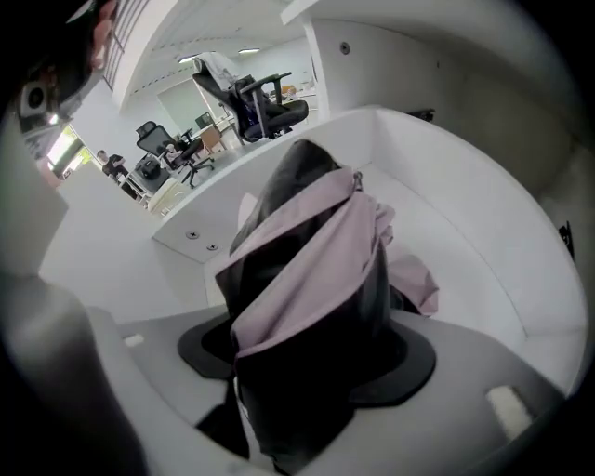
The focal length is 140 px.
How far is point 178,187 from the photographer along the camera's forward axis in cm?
83.5

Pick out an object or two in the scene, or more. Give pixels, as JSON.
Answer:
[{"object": "open white drawer", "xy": [464, 231]}, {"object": "folded pink-and-black fabric umbrella", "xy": [317, 270]}]
